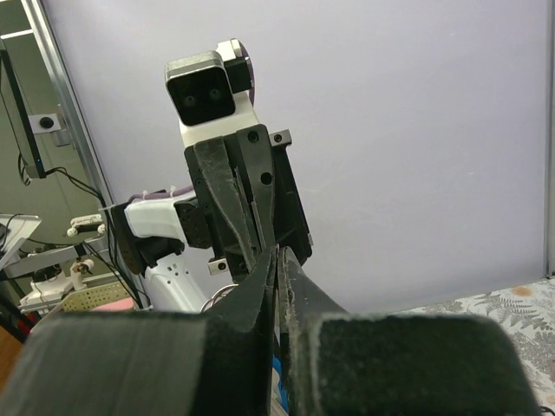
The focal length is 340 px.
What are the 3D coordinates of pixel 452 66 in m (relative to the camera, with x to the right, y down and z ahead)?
(0.367, -0.311, 0.718)

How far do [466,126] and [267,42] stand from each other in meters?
0.474

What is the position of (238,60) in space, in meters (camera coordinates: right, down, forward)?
(-0.028, -0.103, 0.230)

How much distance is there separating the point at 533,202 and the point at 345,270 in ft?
1.580

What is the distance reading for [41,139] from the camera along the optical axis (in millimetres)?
726

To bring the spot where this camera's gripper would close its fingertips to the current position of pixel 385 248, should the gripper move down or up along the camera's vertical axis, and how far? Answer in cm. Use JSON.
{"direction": "down", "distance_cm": 7.0}

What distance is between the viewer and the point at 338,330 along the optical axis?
33 mm

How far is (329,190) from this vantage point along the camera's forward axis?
2.567 feet

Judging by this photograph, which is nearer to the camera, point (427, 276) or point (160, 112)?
point (160, 112)

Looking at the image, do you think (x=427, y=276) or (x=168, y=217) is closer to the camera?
(x=168, y=217)

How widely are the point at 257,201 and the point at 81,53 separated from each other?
69.0cm

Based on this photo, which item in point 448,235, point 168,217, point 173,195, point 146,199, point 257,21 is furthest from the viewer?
point 448,235

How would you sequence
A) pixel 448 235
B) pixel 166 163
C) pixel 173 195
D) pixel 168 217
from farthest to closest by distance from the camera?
pixel 448 235 → pixel 166 163 → pixel 173 195 → pixel 168 217

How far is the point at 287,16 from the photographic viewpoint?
67.9 centimetres

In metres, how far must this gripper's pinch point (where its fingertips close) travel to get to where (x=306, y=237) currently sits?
0.101

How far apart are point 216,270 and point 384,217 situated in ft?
2.060

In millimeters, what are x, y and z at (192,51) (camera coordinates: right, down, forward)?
(-179, -328, 690)

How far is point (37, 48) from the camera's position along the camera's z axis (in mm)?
697

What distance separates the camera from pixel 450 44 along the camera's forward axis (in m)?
0.706

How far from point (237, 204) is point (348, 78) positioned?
1.977 ft

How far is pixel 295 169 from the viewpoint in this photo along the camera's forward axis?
766 millimetres

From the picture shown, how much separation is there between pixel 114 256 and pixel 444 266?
2.622 ft

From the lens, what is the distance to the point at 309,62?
0.706 metres

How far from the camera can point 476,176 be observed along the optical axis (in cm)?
78.6

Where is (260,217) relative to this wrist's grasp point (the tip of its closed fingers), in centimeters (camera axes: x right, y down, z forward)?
(-1.1, -1.6, 5.3)

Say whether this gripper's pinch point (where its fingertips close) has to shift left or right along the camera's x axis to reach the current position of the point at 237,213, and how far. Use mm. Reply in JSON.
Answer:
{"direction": "left", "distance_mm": 26}

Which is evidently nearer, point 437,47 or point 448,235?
point 437,47
